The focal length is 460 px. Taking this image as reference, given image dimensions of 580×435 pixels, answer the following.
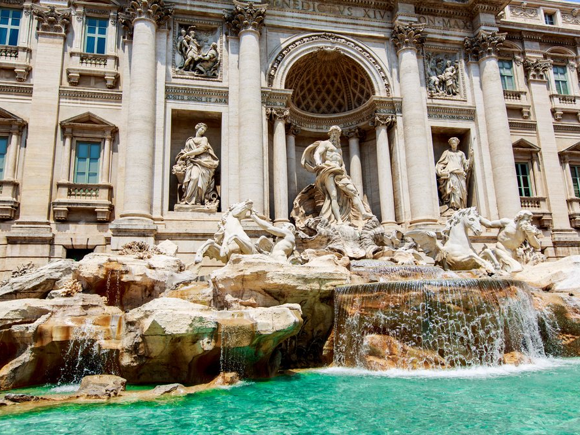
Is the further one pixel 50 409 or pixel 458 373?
pixel 458 373

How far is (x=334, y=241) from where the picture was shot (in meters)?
16.2

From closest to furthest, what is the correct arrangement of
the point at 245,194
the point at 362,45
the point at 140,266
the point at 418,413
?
the point at 418,413, the point at 140,266, the point at 245,194, the point at 362,45

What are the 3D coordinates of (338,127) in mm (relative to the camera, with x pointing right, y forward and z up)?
(2061, 19486, 3831)

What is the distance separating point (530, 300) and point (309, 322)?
17.5ft

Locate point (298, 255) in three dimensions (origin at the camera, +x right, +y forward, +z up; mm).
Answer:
(270, 15217, -1262)

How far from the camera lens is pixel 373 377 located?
8.58 meters

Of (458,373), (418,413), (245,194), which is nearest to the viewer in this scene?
(418,413)

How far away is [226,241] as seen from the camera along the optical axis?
1302 centimetres

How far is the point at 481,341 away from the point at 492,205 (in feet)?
36.6

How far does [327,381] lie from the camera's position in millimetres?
8339

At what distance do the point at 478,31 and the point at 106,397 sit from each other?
2115cm

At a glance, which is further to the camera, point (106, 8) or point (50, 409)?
point (106, 8)

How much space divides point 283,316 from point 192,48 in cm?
1358

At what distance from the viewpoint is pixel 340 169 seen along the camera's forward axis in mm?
17627

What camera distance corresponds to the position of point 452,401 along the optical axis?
6.64 meters

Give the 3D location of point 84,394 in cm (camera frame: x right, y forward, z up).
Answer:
(-326, 732, -281)

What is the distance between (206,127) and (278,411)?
13.9 meters

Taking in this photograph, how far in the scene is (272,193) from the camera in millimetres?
18490

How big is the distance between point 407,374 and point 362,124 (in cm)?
1371

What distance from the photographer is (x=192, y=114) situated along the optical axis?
18.2 m

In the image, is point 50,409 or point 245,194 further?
point 245,194

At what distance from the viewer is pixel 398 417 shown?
5.93m
